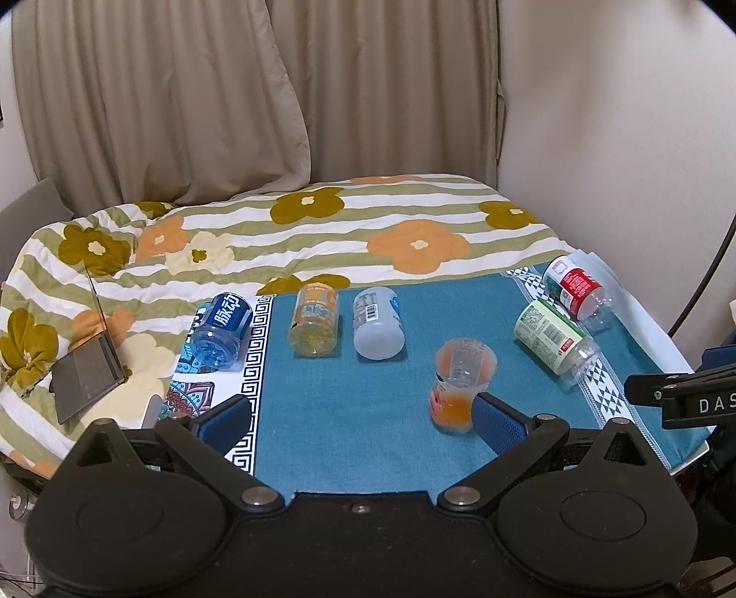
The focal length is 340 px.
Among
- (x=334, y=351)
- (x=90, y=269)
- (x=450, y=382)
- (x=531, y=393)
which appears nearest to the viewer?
(x=450, y=382)

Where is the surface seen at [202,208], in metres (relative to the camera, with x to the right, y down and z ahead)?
(-0.625, -0.436, 1.198)

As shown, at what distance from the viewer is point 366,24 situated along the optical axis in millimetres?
996

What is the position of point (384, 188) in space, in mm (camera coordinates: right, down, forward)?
(87, -484, 1213)

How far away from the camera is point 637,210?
707 mm

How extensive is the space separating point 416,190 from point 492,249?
1.422 feet

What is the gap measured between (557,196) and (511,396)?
105.3cm

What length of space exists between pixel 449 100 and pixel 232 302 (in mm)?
1411

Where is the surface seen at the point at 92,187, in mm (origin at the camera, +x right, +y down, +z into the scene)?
(-1258, -615, 1147)

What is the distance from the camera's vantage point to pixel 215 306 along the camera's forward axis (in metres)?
0.414

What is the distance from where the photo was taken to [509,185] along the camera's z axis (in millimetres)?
1365

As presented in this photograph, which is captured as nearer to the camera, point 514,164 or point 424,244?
point 424,244

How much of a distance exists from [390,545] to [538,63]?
1.472 m

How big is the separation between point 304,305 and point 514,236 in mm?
779

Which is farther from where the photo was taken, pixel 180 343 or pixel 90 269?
pixel 90 269

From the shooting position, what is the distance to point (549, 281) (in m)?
0.472

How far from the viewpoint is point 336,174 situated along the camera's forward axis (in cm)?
144.3

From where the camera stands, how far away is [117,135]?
3.446ft

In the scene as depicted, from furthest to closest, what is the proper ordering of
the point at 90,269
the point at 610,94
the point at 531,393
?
the point at 90,269 → the point at 610,94 → the point at 531,393

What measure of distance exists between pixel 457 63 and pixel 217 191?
3.999 ft

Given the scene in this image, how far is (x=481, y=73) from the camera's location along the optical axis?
3.853 ft

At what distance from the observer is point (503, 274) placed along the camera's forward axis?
55.2cm

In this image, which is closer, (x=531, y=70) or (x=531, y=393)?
(x=531, y=393)
